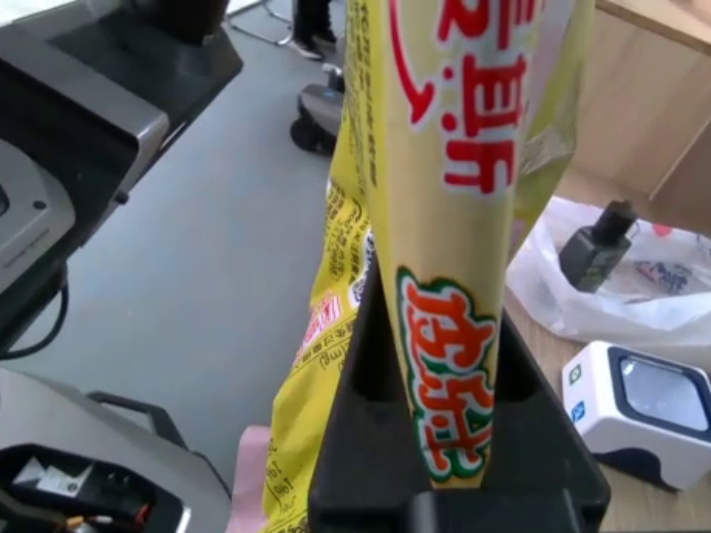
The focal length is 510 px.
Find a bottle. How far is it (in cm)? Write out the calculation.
Pixel: (591, 254)
Edges: (570, 281), (629, 205)
Size in the image = √((629 - 570)² + (281 - 205)²) = 96 px
True size ≈ 9.9 cm
Depth = focal length · true size / size in the image = 510 · 9.9 / 96 = 52.6 cm
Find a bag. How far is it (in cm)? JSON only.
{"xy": [691, 303], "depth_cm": 54.1}
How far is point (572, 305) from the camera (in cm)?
50.7
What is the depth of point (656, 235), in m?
0.652
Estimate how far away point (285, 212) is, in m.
1.764
